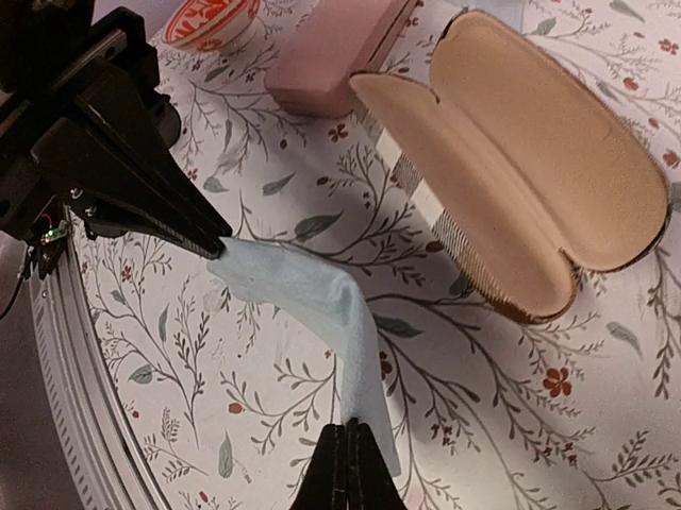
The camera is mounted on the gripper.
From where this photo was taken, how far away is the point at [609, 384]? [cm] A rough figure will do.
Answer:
About 13cm.
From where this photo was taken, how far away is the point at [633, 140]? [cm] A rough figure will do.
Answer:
About 11cm.
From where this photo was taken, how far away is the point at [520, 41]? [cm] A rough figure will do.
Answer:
About 14cm.
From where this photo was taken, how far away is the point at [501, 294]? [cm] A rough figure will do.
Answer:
About 11cm.
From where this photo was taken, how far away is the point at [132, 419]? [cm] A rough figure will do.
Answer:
About 23cm.
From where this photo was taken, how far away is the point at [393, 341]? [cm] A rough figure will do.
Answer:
About 17cm.
